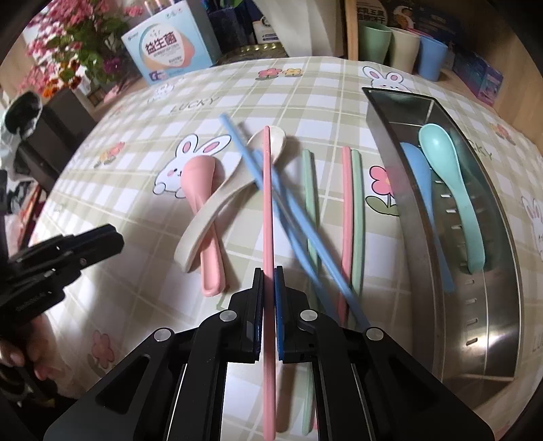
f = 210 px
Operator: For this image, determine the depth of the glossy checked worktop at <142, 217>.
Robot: 19.2 cm
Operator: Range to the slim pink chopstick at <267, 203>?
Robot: 13.9 cm
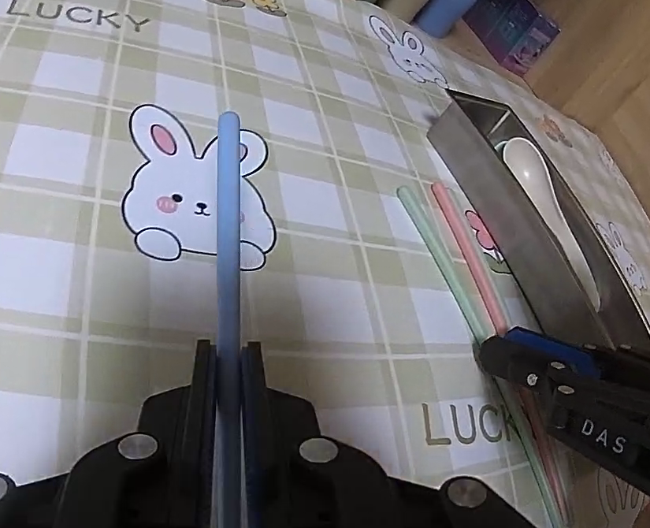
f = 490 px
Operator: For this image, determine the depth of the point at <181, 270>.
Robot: 18.7 cm
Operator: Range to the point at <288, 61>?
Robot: 32.1 cm
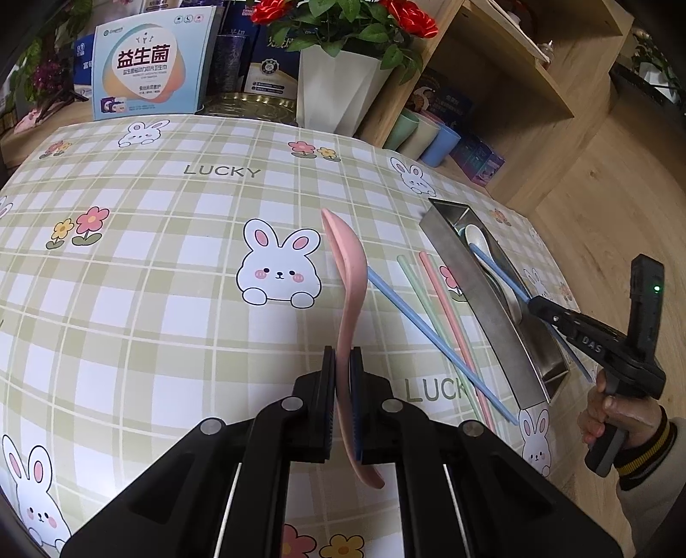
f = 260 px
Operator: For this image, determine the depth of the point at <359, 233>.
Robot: 28.2 cm
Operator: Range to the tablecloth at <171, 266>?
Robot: 18.1 cm
